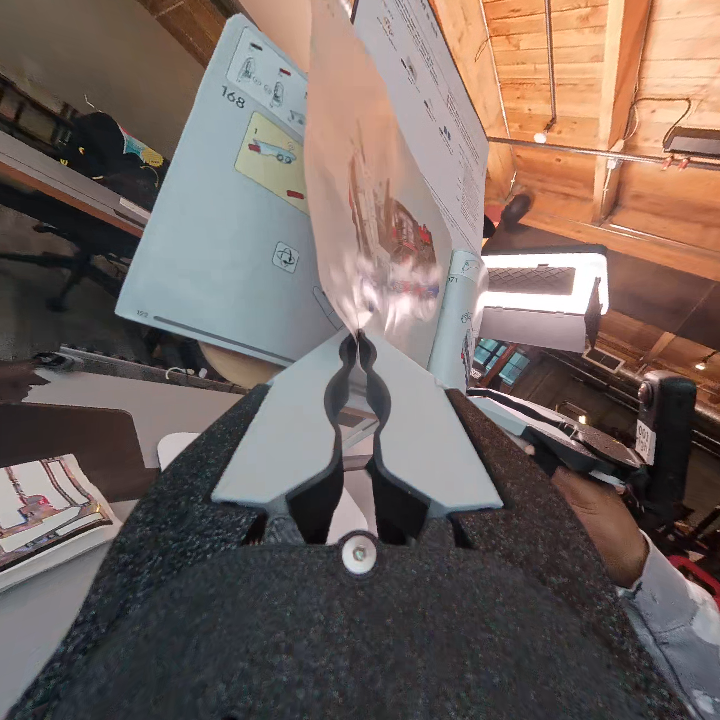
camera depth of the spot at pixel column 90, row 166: 170 cm
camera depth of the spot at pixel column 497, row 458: 7 cm
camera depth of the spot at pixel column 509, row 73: 287 cm
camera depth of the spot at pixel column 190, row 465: 7 cm
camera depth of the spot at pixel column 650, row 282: 325 cm
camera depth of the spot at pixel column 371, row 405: 11 cm
